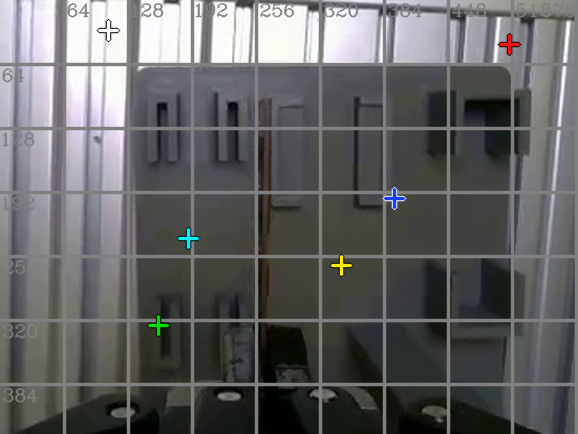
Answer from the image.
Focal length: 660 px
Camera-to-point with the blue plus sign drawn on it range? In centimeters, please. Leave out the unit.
37.0
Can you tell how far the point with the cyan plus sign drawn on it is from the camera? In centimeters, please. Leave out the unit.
35.6
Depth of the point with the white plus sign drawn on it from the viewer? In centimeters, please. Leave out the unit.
33.9
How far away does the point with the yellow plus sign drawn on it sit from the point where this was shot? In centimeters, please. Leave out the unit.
37.1
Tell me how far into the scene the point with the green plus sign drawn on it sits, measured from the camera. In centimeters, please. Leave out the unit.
34.8
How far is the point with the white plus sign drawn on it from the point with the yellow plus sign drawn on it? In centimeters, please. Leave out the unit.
18.0
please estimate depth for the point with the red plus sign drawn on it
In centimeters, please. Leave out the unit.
37.5
